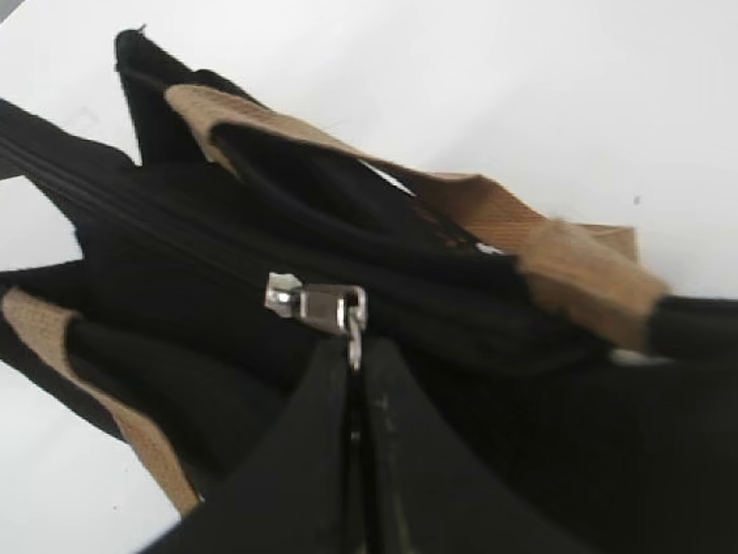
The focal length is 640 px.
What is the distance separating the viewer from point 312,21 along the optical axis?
41.7 centimetres

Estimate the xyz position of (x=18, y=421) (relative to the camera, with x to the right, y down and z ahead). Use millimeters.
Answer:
(-217, 89, 401)

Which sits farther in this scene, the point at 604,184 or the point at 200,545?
the point at 604,184

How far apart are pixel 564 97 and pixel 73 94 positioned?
37.2 cm

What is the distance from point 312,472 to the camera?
0.077 meters

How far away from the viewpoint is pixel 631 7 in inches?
12.63

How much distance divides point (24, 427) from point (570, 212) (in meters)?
0.343

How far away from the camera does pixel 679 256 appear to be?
0.269m

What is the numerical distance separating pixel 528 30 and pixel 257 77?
0.576 ft

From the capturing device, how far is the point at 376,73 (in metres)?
0.379

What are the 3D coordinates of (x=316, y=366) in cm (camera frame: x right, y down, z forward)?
(-0.9, 1.5, 10.6)

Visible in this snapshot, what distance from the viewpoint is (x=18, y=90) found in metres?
0.524

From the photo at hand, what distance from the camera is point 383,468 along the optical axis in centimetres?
8.0

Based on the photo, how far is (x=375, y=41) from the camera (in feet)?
1.279

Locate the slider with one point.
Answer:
(316, 303)

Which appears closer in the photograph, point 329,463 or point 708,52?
point 329,463

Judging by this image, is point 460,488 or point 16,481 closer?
point 460,488

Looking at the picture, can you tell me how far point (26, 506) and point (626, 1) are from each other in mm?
428
